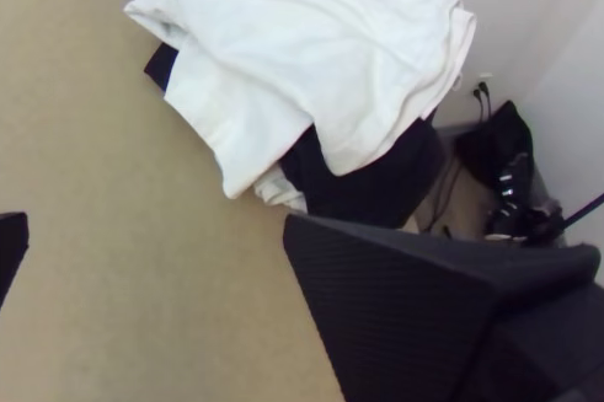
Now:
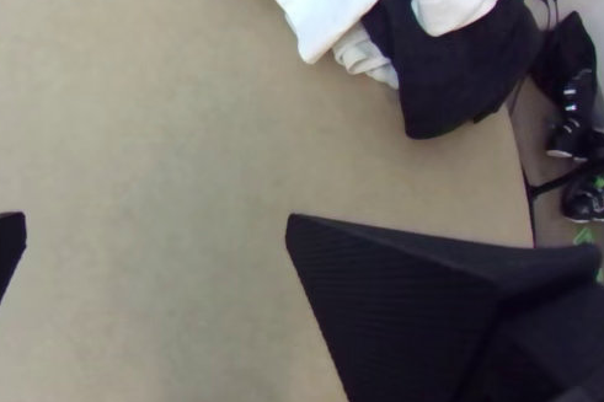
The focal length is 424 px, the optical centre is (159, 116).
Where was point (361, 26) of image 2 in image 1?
[277, 167]
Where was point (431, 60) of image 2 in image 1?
[337, 192]
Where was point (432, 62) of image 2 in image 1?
[338, 193]
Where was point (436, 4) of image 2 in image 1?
[337, 152]
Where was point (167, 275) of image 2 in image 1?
[111, 373]
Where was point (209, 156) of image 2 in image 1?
[145, 275]
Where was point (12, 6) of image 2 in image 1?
out of view
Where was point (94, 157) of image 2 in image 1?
[46, 273]
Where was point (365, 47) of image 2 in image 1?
[281, 183]
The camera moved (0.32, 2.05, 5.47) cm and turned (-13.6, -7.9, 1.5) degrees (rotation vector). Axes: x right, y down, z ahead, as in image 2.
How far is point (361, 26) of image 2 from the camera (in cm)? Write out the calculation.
Match in image 1: (277, 167)
Lens distortion: too large to triangulate
Depth by eye ~ 25.8 cm
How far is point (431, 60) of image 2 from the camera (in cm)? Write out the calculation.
Match in image 1: (337, 192)
Lens distortion: too large to triangulate
Depth by eye ~ 21.9 cm
